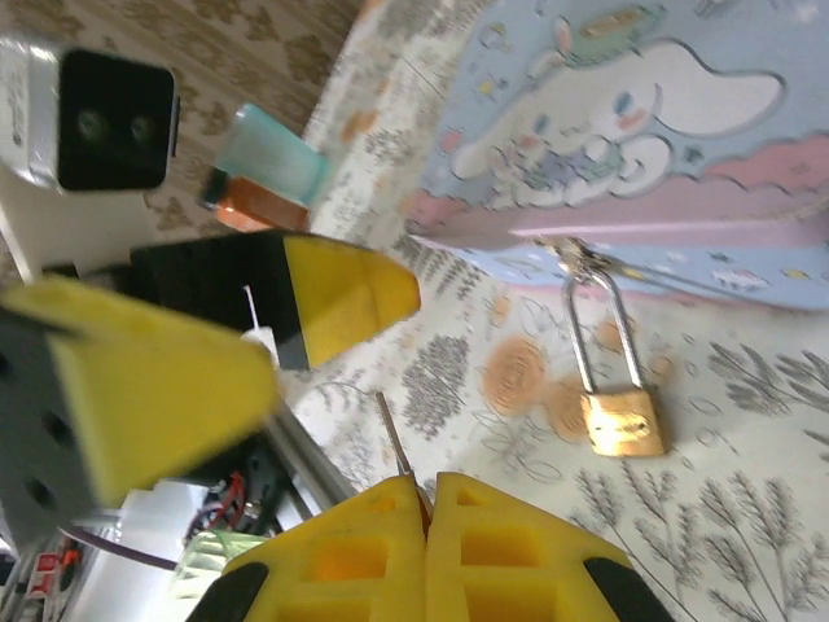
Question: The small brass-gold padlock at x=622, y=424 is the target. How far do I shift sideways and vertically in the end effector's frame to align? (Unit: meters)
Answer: right by 0.076 m / down by 0.046 m

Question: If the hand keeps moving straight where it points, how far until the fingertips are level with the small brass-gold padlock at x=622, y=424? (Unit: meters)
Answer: 0.082 m

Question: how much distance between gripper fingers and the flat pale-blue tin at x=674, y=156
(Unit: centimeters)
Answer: 11.9 cm

